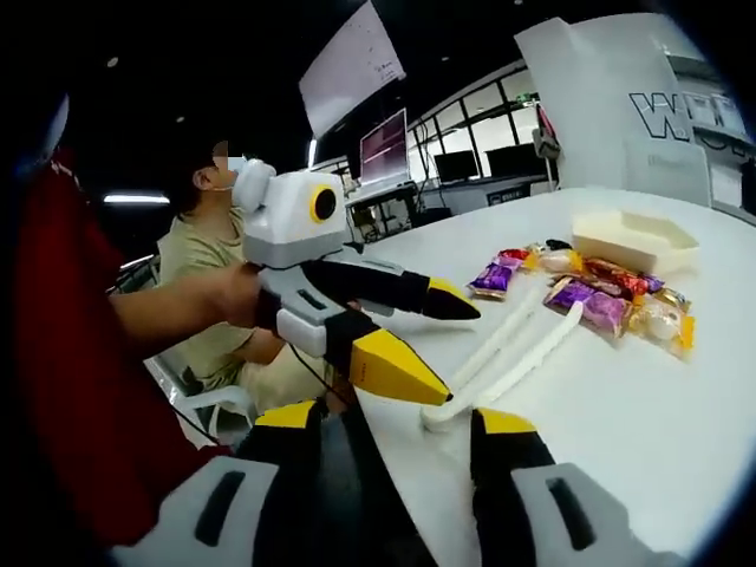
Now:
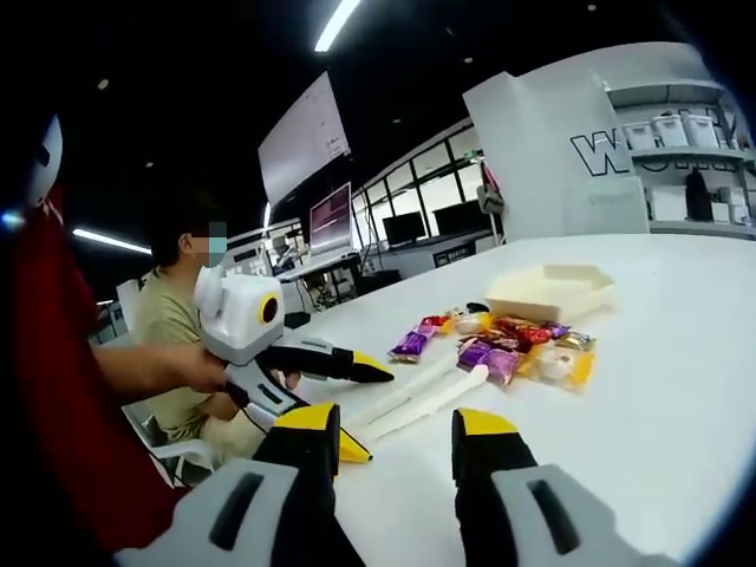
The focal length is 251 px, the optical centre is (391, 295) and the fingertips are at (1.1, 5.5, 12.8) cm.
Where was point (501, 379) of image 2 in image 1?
[610, 329]
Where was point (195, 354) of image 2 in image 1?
[229, 276]
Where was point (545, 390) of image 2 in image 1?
[653, 350]
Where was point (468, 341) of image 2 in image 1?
[562, 281]
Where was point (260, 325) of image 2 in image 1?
[311, 221]
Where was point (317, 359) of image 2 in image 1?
[383, 283]
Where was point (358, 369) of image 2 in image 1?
[435, 298]
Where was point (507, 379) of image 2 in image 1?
[617, 330]
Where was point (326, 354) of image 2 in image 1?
[396, 277]
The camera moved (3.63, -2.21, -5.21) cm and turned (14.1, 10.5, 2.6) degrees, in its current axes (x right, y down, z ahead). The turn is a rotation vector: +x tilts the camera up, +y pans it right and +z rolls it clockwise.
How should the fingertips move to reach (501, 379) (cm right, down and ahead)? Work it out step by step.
In image 1: (610, 329)
Lens distortion: too large to triangulate
Depth ~ 19.3 cm
Right of the camera ~ 9.5 cm
Down from the camera ~ 7.3 cm
From the fingertips = (right, down, depth) - fingertips = (9.5, 7.3, 19.3) - (1.1, 5.5, 12.8) = (8.4, 1.8, 6.5) cm
Is that point where the fingertips would close? no
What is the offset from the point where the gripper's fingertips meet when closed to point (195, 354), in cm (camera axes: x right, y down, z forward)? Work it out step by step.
In image 1: (229, 276)
Lens distortion: too large to triangulate
Depth ~ 18.6 cm
Right of the camera ~ -19.4 cm
Down from the camera ~ 5.8 cm
From the fingertips = (right, down, depth) - fingertips = (-19.4, 5.8, 18.6) - (1.1, 5.5, 12.8) = (-20.5, 0.3, 5.8) cm
Is that point where the fingertips would close? no
